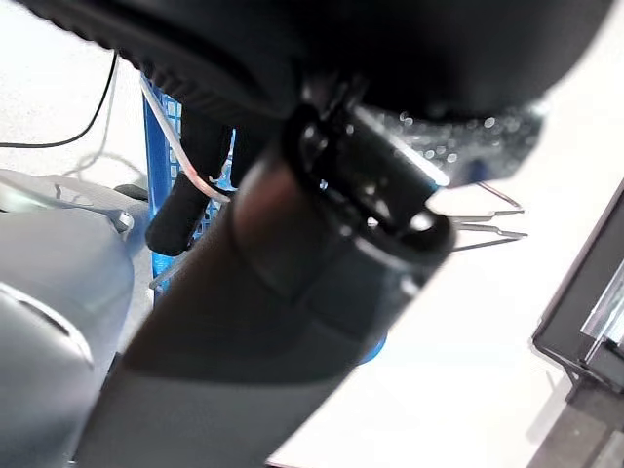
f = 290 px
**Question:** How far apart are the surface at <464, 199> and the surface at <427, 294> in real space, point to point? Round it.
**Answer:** 23 centimeters

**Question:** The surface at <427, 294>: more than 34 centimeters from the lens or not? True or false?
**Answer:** true

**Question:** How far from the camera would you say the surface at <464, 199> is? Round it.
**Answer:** 64 centimeters

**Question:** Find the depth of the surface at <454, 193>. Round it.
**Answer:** 63 centimeters

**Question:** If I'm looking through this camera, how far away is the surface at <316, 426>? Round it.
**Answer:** 64 centimeters

